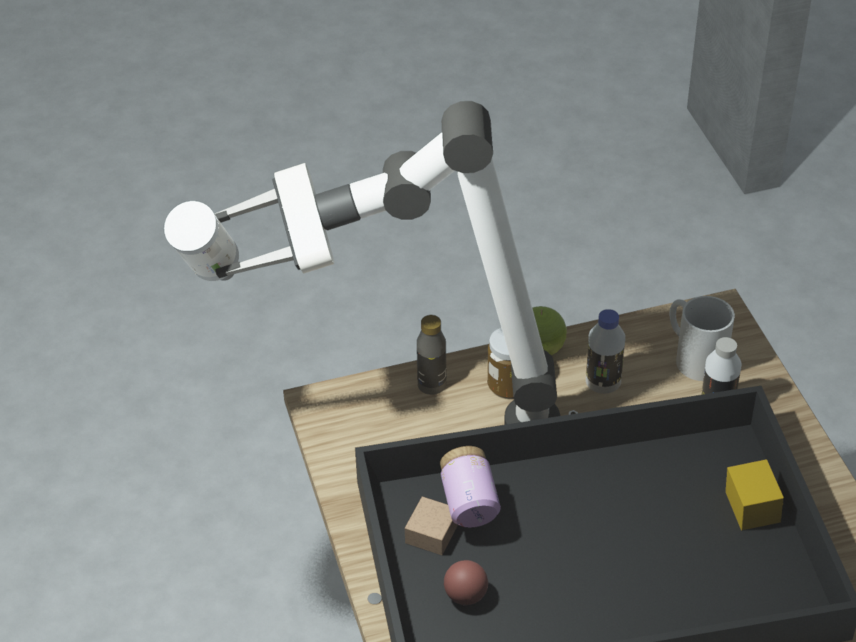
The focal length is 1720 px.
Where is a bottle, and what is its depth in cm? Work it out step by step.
Pixel: (722, 367)
Endpoints: (719, 390), (727, 337)
Apparent size = √((727 - 719)² + (390 - 337)²) = 54 px
Real size ≈ 8.1 cm
Distance = focal length · real size / apparent size = 1720 · 8.1 / 54 = 258.0 cm
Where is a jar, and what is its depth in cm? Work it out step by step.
Pixel: (469, 486)
Endpoints: (459, 447), (479, 526)
Apparent size = √((479 - 459)² + (526 - 447)²) = 81 px
Real size ≈ 11.2 cm
Distance = focal length · real size / apparent size = 1720 · 11.2 / 81 = 237.8 cm
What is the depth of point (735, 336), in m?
2.68
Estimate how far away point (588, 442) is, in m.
2.50
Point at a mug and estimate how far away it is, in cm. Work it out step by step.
Pixel: (700, 332)
Endpoints: (678, 341), (731, 334)
Apparent size = √((731 - 678)² + (341 - 334)²) = 53 px
Real size ≈ 8.0 cm
Distance = focal length · real size / apparent size = 1720 · 8.0 / 53 = 259.6 cm
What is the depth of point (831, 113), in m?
4.22
